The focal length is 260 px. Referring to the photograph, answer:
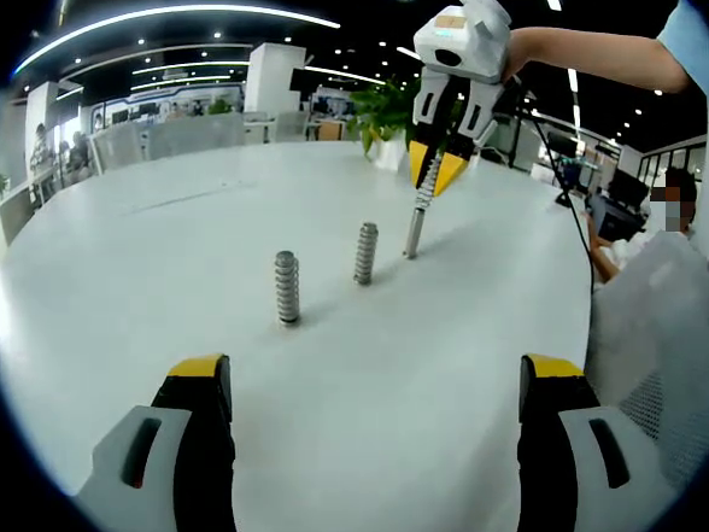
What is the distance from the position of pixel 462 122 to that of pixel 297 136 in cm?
335.1

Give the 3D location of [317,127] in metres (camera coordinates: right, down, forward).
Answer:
(-0.677, -2.414, 3.976)

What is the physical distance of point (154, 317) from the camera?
164 millimetres

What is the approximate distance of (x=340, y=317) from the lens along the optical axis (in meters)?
0.199

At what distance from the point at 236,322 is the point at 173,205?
32.3cm

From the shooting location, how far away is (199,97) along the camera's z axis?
4.033 metres

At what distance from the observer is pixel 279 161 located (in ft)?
2.238

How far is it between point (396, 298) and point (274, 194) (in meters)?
0.308

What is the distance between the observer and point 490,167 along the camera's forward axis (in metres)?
1.218

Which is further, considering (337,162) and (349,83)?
(349,83)

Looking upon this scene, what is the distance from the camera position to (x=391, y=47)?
3913 millimetres

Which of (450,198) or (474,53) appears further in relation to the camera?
(450,198)

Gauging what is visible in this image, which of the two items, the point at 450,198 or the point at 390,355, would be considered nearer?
the point at 390,355

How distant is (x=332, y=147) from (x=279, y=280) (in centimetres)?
95.8

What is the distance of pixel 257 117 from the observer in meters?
3.146

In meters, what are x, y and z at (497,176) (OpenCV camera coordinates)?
(0.630, -0.389, 0.950)

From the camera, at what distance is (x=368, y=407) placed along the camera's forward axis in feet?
0.446

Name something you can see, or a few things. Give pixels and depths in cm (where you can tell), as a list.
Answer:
- pins [287, 287]: 16.7 cm
- seated person [636, 250]
